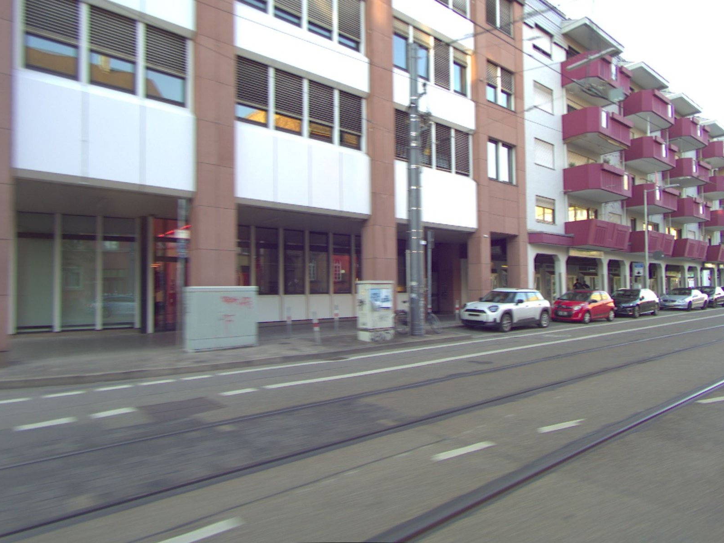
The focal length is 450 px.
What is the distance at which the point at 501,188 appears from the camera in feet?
66.9

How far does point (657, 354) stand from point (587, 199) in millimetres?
18268

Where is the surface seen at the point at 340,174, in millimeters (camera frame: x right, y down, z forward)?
(-729, -3038, 14596)

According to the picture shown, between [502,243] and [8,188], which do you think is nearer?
[8,188]

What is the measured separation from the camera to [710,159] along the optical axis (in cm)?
3919

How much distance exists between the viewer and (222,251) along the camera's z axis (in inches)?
465

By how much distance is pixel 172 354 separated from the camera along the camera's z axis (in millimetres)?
10084

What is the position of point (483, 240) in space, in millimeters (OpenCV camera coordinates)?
(5255, -1263, 19331)

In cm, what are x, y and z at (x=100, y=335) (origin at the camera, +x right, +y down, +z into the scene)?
(-777, 183, 1312)

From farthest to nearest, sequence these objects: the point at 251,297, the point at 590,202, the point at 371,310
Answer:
the point at 590,202, the point at 371,310, the point at 251,297

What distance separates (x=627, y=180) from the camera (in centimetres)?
3022

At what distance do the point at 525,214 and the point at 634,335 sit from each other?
9337 mm

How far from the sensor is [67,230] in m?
13.8

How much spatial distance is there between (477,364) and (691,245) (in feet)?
110

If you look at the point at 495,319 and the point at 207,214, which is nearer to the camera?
the point at 207,214

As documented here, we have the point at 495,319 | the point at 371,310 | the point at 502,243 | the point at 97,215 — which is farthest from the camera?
the point at 502,243

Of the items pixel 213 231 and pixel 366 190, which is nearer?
pixel 213 231

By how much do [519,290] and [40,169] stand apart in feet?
50.5

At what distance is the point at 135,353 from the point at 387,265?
843 cm

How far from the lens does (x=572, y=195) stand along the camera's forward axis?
24806 millimetres

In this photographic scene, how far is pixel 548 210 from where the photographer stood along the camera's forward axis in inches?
923

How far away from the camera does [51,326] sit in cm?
1333

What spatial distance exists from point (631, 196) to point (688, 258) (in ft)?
47.6
